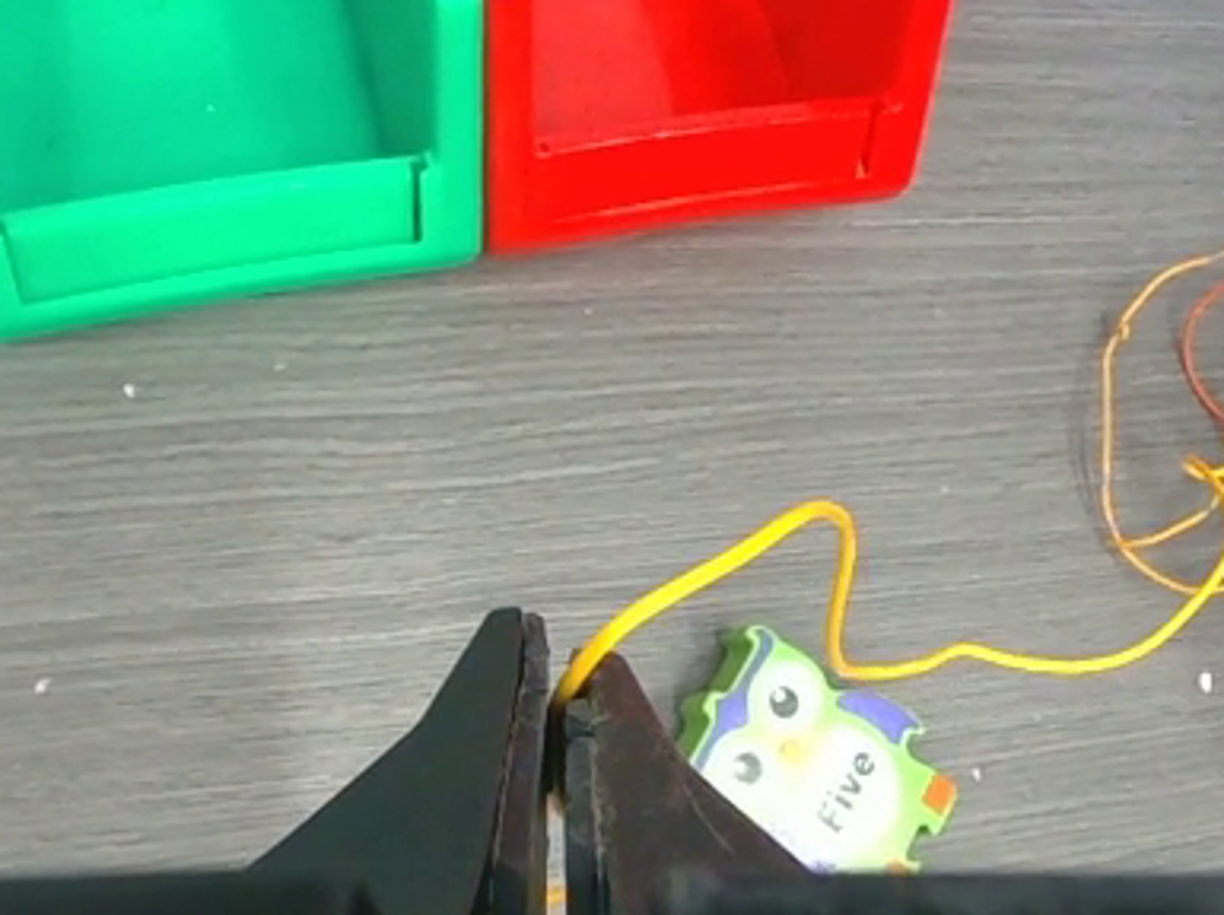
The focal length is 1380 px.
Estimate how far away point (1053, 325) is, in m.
0.408
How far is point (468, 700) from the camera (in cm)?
11.7
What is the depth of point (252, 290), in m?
0.317
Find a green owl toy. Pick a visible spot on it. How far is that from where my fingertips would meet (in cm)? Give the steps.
Where the fingertips would meet: pixel (555, 668), depth ≈ 14.9 cm
Green owl toy: pixel (796, 741), depth ≈ 33.9 cm
Ahead = object depth - fingertip depth = 33.9 - 14.9 = 19.0 cm
Right of the fingertips ≈ 5.5 cm
Down from the fingertips ≈ 4.2 cm
Straight-line distance = √(ahead² + right² + down²) = √(19.0² + 5.5² + 4.2²) = 20.2 cm
